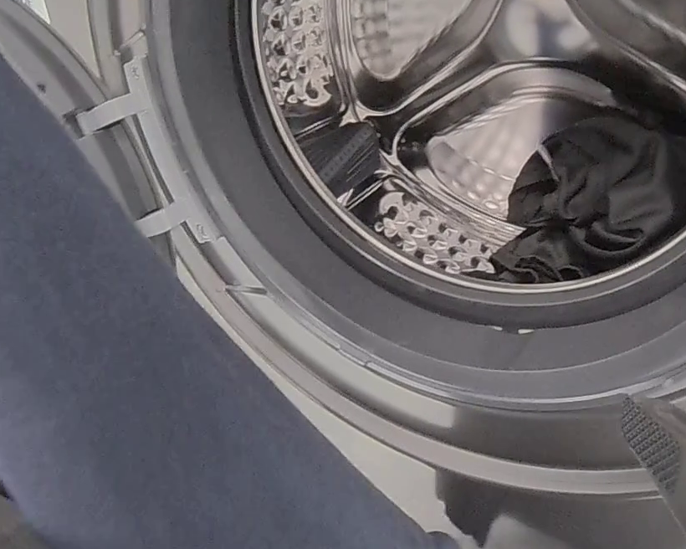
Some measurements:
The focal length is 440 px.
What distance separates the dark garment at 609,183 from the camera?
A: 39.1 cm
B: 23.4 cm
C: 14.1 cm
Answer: B
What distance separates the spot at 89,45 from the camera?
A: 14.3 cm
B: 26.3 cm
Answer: B
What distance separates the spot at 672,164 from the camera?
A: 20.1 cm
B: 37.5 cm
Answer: A
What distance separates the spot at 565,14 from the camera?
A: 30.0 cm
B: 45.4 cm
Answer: A
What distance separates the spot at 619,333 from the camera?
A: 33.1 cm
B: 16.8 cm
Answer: B
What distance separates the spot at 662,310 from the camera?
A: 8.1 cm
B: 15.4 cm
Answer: B
